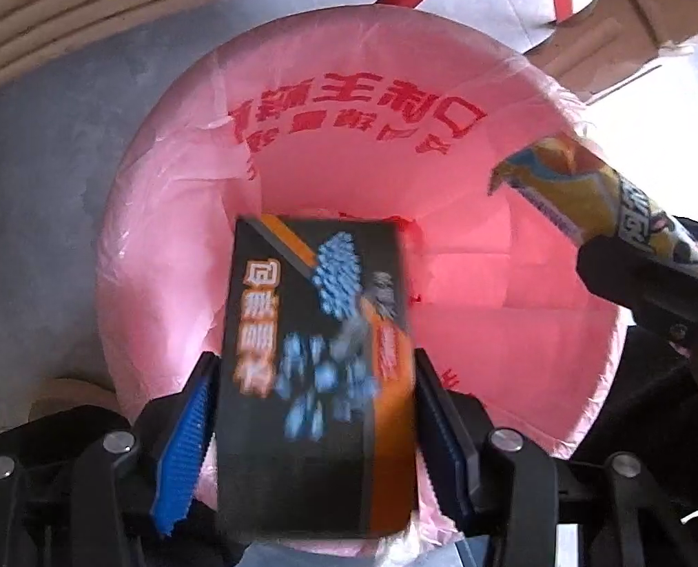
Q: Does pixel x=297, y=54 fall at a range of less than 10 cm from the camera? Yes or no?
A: No.
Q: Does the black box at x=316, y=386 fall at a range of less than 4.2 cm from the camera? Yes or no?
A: No.
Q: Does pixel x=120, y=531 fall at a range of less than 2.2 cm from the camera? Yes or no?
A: No.
